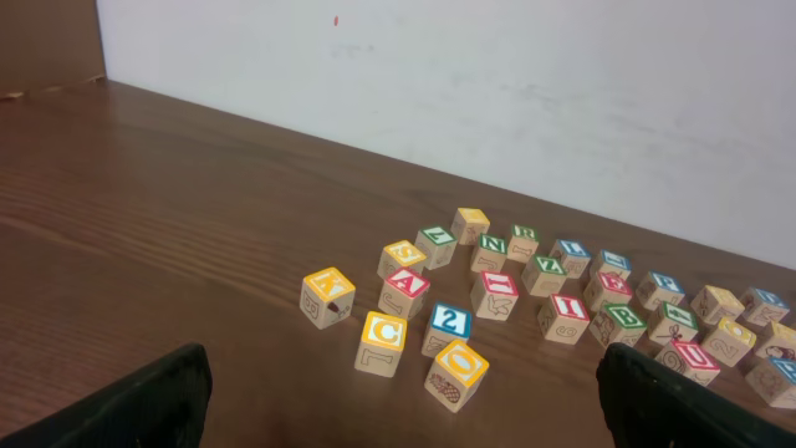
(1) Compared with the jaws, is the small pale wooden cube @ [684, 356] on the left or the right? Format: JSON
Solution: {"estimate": "right"}
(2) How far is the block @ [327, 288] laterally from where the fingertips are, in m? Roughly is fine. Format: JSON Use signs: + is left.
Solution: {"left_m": 0.05}
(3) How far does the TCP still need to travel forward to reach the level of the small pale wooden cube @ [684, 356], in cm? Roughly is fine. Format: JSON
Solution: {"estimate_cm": 18}
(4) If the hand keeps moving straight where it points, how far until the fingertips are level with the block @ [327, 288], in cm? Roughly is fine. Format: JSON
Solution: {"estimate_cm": 18}
